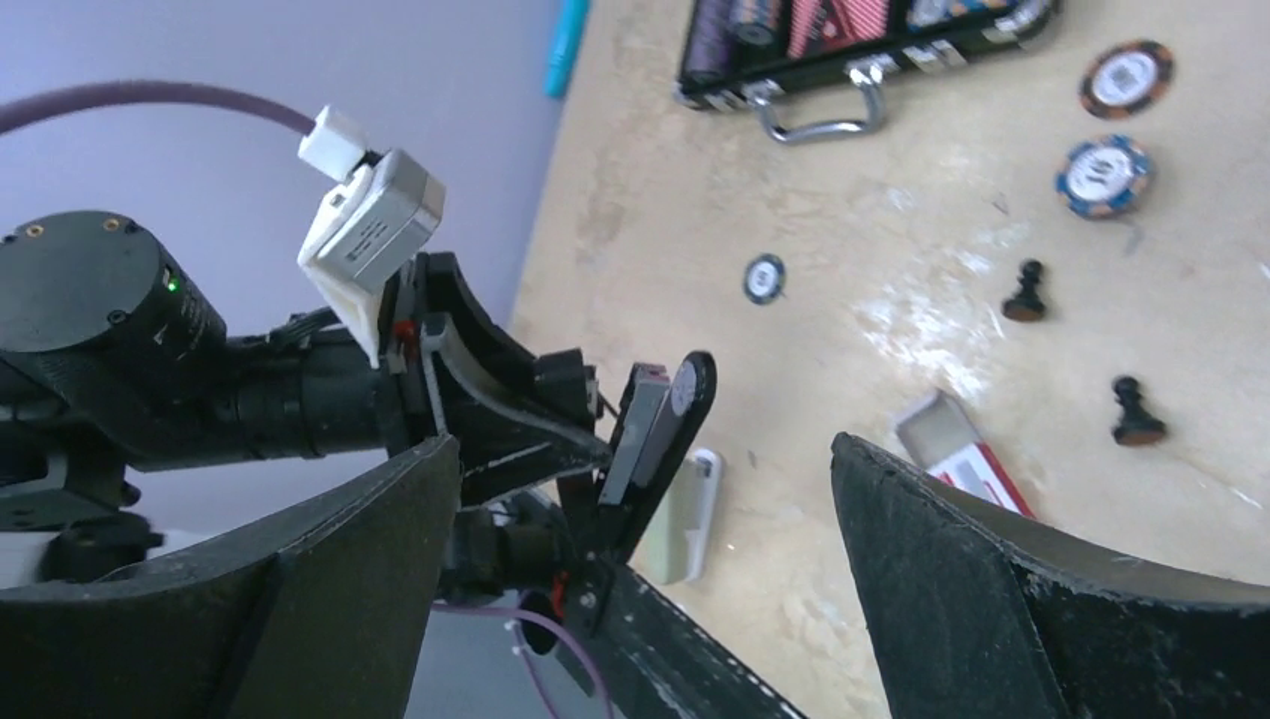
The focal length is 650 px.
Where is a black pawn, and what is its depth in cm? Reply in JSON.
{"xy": [1140, 430], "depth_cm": 29.7}
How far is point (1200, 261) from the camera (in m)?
0.30
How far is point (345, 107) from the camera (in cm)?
71.0
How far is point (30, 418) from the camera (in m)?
0.24
